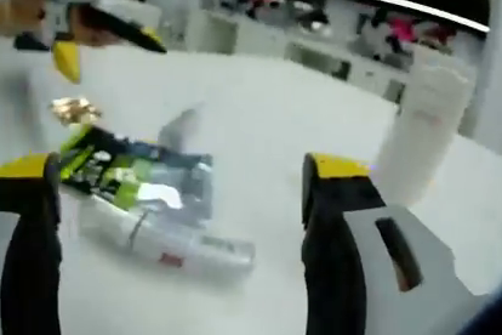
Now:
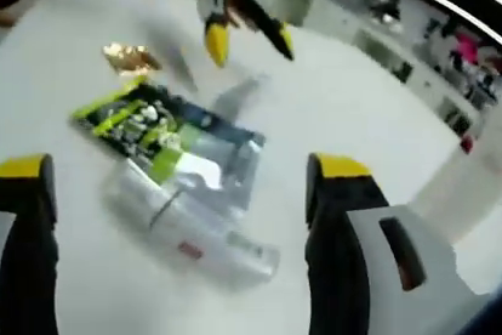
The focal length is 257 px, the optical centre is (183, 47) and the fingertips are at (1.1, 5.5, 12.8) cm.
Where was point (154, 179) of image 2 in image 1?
[121, 207]
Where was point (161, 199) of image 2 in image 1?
[132, 222]
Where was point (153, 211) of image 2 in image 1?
[127, 233]
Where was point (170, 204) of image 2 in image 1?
[141, 225]
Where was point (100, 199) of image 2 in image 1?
[77, 233]
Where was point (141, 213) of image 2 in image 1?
[117, 236]
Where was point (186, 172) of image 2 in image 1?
[147, 199]
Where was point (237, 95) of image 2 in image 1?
[176, 126]
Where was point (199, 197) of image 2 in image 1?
[166, 215]
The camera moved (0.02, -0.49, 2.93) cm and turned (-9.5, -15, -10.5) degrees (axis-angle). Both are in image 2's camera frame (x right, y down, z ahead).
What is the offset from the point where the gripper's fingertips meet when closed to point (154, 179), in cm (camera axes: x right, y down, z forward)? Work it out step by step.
Same point in image 1: (121, 207)
Lens distortion: too large to triangulate
Depth by eye ≈ 17.0 cm
Right of the camera ≈ -2.2 cm
Down from the camera ≈ 9.7 cm
From the fingertips = (right, down, depth) - fingertips = (-2.2, 9.7, 17.0) - (1.1, 5.5, 12.8) = (-3.3, 4.2, 4.2) cm
Would the fingertips close on that exact spot? no
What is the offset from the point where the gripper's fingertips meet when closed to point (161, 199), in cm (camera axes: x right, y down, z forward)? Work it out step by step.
Same point in image 1: (132, 222)
Lens distortion: too large to triangulate
Depth by eye ≈ 13.8 cm
Right of the camera ≈ -1.4 cm
Down from the camera ≈ 9.4 cm
From the fingertips = (right, down, depth) - fingertips = (-1.4, 9.4, 13.8) - (1.1, 5.5, 12.8) = (-2.5, 3.9, 1.0) cm
Would the fingertips close on that exact spot? no
